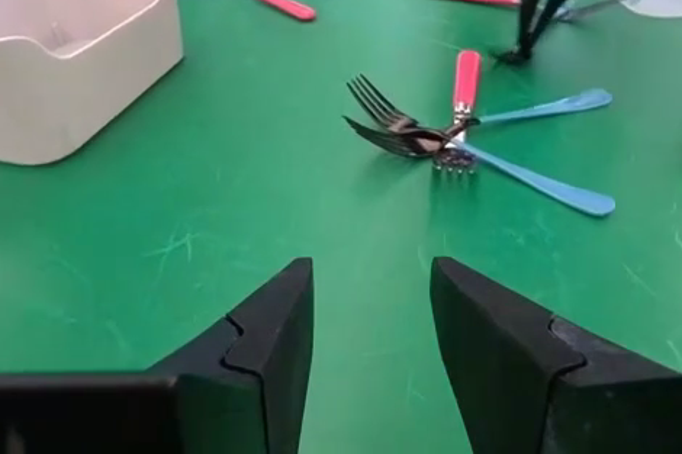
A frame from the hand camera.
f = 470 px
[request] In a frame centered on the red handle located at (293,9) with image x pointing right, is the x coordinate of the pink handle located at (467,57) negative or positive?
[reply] positive
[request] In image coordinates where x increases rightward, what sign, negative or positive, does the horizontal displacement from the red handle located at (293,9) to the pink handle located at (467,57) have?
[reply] positive
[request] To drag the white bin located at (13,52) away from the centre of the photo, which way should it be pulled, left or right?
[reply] left
